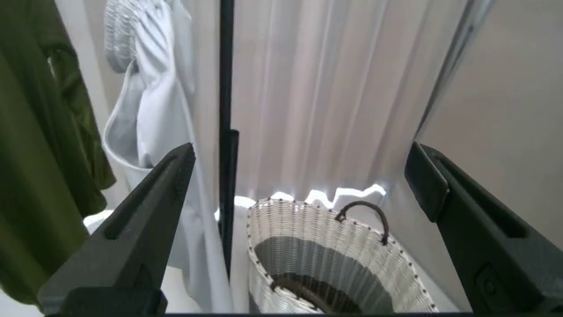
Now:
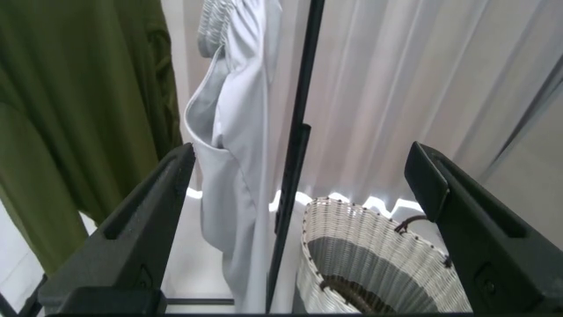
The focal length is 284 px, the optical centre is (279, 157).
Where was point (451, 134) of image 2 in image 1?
[374, 122]
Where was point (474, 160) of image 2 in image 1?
[397, 143]
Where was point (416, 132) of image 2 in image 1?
[345, 124]
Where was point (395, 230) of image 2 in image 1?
[335, 219]
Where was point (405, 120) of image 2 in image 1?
[332, 114]
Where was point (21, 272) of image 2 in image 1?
out of view
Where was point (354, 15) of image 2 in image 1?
[271, 18]
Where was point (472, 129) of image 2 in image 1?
[391, 116]
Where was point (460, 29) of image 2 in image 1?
[368, 27]
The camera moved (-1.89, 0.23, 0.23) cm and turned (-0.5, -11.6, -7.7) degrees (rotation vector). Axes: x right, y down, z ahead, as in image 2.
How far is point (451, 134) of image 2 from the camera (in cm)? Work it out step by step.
In image 1: (374, 122)
Lens distortion: small
Corrected for the turn = (374, 122) rotated by (0.5, 11.6, 7.7) degrees = (448, 134)
Parallax in x = 448 - 451 = -3 px, too small to triangulate
Estimated depth ≈ 133.8 cm
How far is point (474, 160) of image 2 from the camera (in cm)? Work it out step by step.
In image 1: (397, 143)
Lens distortion: small
Corrected for the turn = (397, 143) rotated by (0.5, 11.6, 7.7) degrees = (473, 161)
Parallax in x = 473 - 474 = -1 px, too small to triangulate
Estimated depth ≈ 143.4 cm
